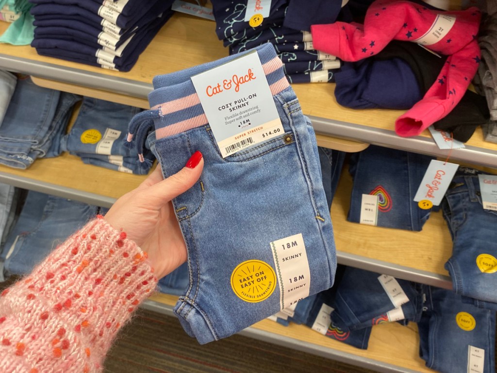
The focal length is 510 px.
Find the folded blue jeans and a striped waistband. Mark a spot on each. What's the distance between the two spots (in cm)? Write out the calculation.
Folded blue jeans: pixel (259, 216), depth ~ 41.6 cm
Striped waistband: pixel (189, 104), depth ~ 39.0 cm
Gap across the image ~ 10.4 cm
Depth gap = 41.6 - 39.0 = 2.6 cm
Distance = sqrt(gap across the image**2 + depth gap**2) = sqrt(10.4**2 + 2.6**2) = 10.7 cm
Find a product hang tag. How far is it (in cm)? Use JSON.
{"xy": [238, 103], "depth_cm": 39.3}
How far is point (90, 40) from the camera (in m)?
0.481
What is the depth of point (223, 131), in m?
0.398
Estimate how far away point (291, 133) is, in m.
0.412
